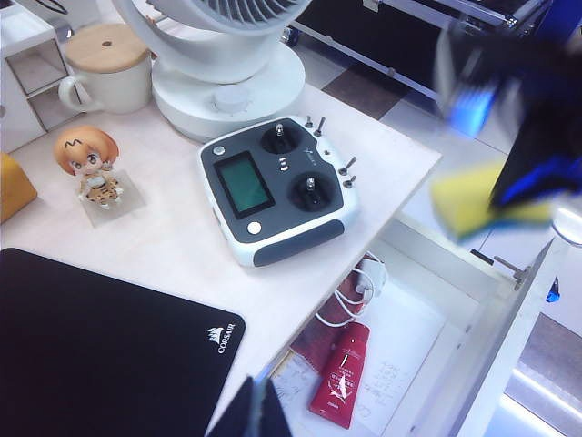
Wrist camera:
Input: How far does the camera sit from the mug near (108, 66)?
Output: 50.4 centimeters
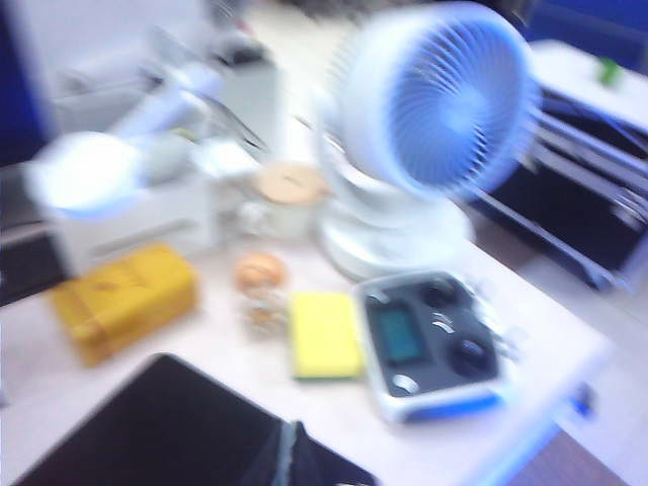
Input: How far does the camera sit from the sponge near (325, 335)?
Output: 49.7 centimeters
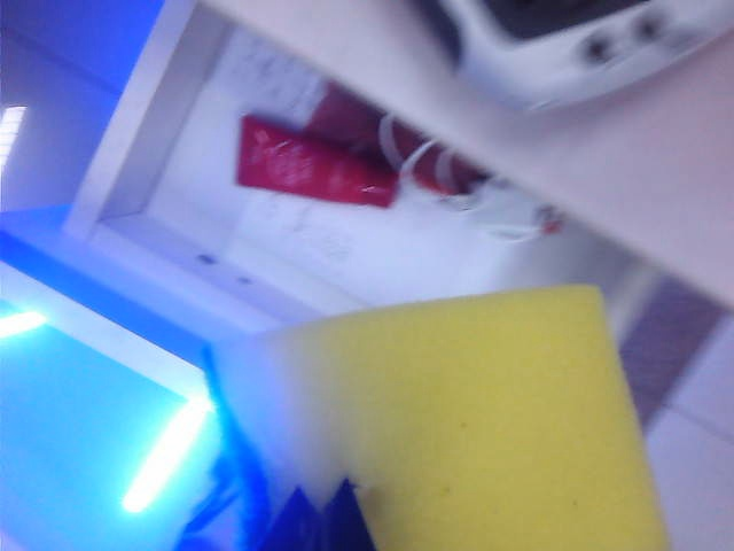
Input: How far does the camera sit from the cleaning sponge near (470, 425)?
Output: 11.4 centimeters
